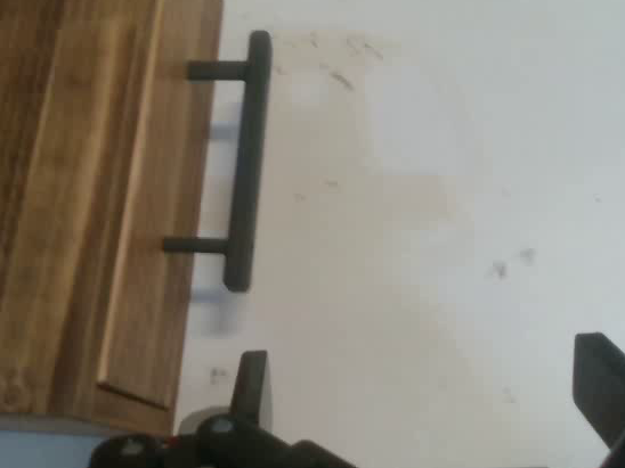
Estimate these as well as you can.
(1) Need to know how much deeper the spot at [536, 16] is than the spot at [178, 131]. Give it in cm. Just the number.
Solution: 7.8
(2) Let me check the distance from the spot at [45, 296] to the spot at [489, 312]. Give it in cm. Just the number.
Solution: 26.9
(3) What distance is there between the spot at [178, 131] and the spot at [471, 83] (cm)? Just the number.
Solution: 21.6
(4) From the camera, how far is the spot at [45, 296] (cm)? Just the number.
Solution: 34.2
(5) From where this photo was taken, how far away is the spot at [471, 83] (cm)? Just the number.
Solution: 50.9
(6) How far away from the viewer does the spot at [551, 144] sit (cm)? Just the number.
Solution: 48.4
